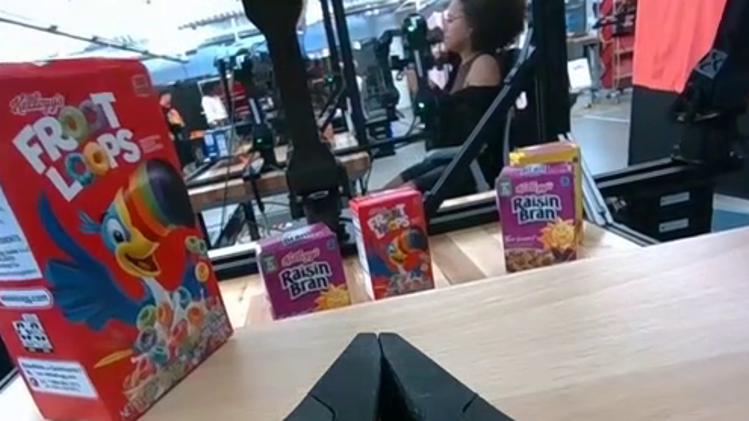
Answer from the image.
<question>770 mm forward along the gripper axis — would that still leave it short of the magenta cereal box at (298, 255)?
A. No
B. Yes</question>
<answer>A</answer>
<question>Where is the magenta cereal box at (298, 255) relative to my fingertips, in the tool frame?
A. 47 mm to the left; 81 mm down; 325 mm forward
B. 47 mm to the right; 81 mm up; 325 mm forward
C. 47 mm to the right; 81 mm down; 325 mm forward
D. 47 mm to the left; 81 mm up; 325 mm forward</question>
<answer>A</answer>
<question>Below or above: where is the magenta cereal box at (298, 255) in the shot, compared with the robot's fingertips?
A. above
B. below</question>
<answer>A</answer>
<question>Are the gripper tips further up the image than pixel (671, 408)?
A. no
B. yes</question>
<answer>B</answer>
